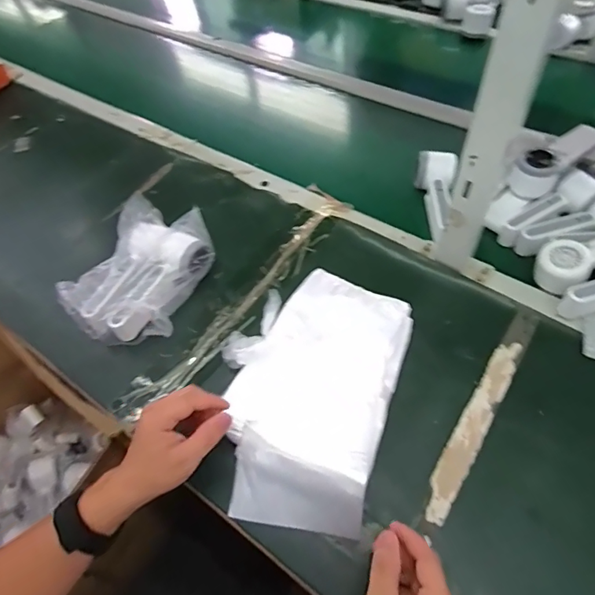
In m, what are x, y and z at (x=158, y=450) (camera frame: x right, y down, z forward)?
(-0.130, 0.143, 0.422)

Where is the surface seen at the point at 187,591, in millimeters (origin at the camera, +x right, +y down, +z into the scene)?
(-160, 430, 663)

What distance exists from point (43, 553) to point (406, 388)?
393mm

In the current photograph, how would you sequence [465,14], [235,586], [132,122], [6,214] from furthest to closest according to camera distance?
[465,14]
[132,122]
[6,214]
[235,586]

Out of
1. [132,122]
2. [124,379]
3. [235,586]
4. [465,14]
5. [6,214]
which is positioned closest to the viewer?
[124,379]

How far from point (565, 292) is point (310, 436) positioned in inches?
13.93

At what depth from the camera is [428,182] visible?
68.2 centimetres

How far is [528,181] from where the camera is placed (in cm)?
64.7

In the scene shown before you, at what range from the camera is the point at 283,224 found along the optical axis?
68.1cm

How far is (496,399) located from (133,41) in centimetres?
148.9

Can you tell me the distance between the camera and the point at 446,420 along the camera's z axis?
1.628ft

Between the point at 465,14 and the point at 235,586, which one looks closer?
the point at 235,586

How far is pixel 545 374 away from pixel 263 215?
0.440m

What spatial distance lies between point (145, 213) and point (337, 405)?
14.76 inches

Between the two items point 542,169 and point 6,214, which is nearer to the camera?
point 542,169

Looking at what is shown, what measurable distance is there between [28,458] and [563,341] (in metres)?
0.946

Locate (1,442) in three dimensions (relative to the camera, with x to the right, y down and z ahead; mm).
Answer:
(-626, 306, 947)

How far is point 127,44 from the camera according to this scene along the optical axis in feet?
4.619

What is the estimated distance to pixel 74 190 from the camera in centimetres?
80.3

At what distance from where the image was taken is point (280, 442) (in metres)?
0.454

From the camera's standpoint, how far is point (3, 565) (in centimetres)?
40.2

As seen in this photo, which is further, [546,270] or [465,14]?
[465,14]

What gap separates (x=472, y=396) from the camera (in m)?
0.509
